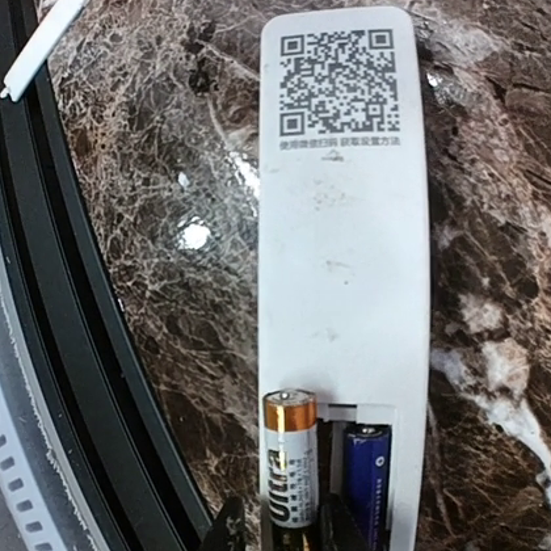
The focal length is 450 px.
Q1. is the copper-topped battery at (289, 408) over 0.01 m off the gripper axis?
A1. Yes.

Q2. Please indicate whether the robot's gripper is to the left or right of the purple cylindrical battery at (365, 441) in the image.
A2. Left.

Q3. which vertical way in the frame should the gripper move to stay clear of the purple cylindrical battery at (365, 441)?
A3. Down.

